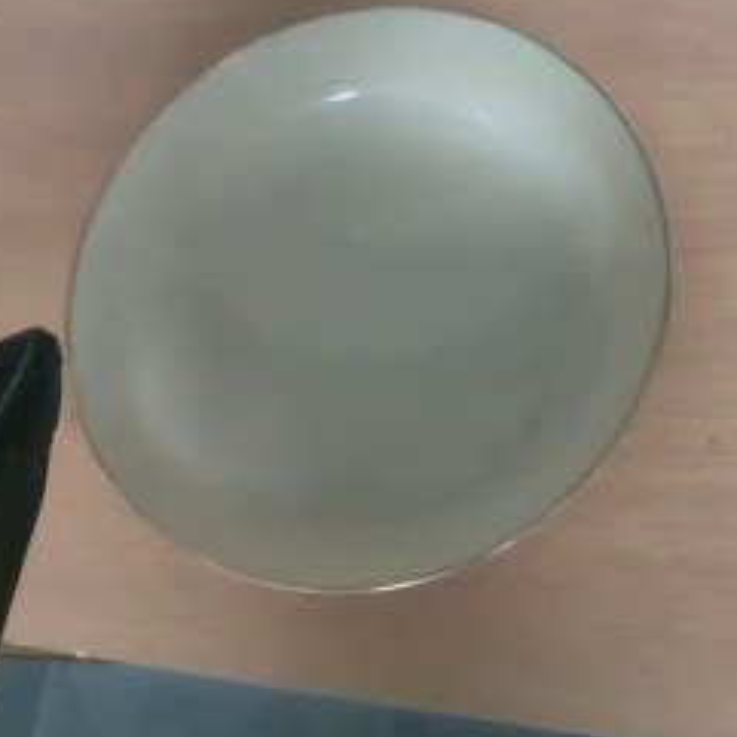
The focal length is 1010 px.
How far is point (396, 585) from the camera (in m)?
0.207
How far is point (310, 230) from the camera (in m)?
0.255
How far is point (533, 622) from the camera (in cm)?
21.0
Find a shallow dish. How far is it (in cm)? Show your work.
Location: (371, 292)
Opposite edges: (148, 520), (590, 79)
Apparent size = √((590 - 148)² + (520 - 79)²) = 624 px
Actual size ≈ 14.2 cm
Distance from the camera = focal length × actual size / apparent size = 1010 × 14.2 / 624 = 23.0 cm
